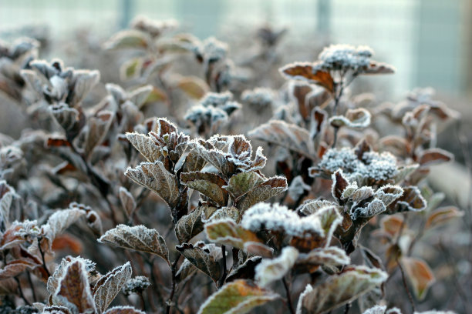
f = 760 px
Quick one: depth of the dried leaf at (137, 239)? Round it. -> approx. 48 cm
